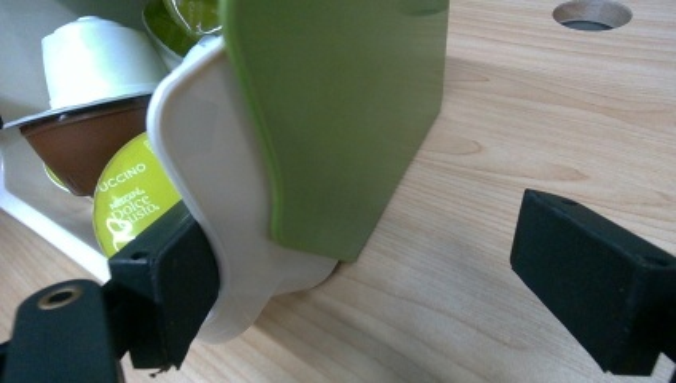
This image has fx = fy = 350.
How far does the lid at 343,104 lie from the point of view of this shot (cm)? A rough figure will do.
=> About 11 cm from the camera.
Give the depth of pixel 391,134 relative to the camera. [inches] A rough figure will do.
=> Close to 6 in.
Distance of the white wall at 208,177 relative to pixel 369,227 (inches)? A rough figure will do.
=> approx 4 in
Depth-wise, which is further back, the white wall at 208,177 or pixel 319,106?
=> Pixel 319,106 is further.
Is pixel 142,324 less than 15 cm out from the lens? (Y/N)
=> Y
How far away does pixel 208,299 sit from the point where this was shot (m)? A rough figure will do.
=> Maybe 0.08 m.
